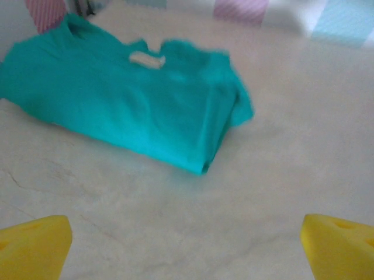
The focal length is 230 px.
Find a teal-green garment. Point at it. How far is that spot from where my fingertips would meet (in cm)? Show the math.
Where the fingertips would meet: at (185, 227), depth ≈ 9.3 cm
Teal-green garment: at (129, 111), depth ≈ 20.0 cm
Ahead = object depth - fingertip depth = 20.0 - 9.3 = 10.7 cm
Right of the fingertips ≈ -4.9 cm
Down from the fingertips ≈ -6.1 cm
Total distance = sqrt(ahead^2 + right^2 + down^2) = sqrt(10.7^2 + (-4.9)^2 + (-6.1)^2) = 13.3 cm
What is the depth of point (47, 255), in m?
0.080
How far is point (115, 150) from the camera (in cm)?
23.0
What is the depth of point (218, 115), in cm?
20.2
